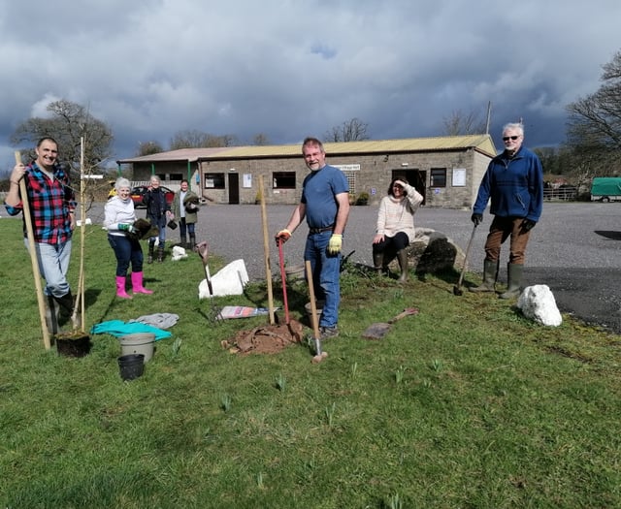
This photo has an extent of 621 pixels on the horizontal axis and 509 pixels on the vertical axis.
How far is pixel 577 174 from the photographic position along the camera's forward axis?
4762 cm

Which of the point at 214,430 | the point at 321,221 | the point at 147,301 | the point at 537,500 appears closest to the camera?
the point at 537,500

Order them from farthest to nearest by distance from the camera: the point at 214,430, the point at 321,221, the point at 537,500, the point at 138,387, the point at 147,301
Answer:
the point at 147,301 → the point at 321,221 → the point at 138,387 → the point at 214,430 → the point at 537,500

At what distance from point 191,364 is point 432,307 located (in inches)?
126

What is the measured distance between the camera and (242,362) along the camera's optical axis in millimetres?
4164

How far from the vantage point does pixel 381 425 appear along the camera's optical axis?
2982mm

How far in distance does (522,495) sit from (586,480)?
42 centimetres

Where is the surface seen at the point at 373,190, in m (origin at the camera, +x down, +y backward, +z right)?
(-4.95, -32.44, 4.84)

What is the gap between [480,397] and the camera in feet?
10.8

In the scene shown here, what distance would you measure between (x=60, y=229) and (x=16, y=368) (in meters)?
1.51

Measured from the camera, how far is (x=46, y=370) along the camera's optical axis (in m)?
4.03

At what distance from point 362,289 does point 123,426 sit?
4.17 m

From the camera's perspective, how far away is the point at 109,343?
4691mm

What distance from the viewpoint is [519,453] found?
2.62m

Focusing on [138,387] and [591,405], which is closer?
[591,405]

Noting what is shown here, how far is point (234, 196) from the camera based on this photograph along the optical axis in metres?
37.7

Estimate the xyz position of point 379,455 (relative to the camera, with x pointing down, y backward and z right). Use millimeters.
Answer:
(1274, -2662, 440)

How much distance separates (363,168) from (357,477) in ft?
103

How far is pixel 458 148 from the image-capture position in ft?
94.9

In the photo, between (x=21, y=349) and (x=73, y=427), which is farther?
(x=21, y=349)

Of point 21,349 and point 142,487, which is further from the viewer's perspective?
point 21,349

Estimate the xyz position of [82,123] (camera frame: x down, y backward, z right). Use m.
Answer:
(-1.43, -4.57, -2.48)

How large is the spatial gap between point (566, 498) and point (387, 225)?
5.10m
